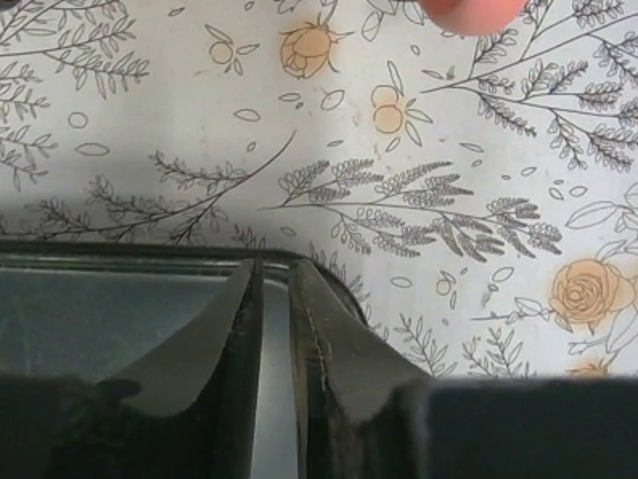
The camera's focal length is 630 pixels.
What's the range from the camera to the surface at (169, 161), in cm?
22.0

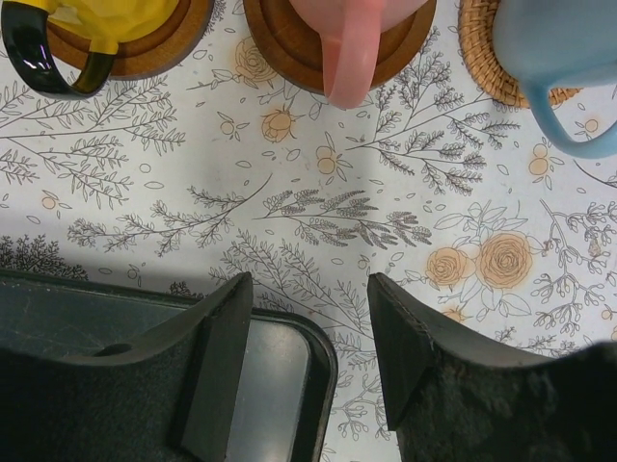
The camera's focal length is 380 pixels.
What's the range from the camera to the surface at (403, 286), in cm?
25.1

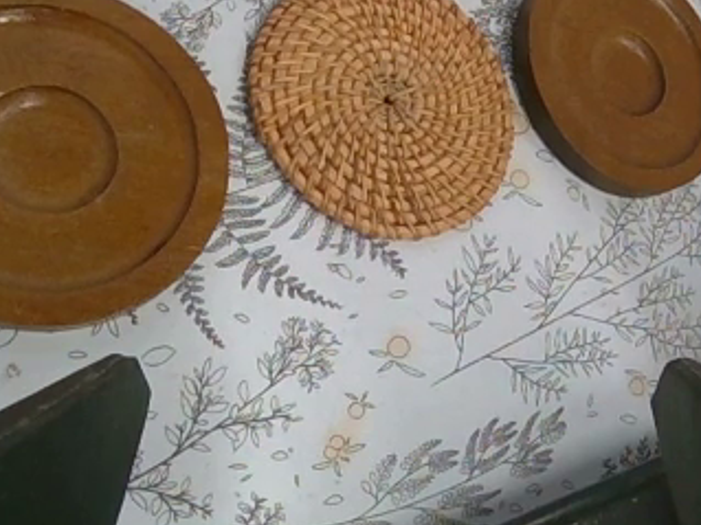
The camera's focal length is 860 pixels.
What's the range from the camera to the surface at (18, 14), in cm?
26.8

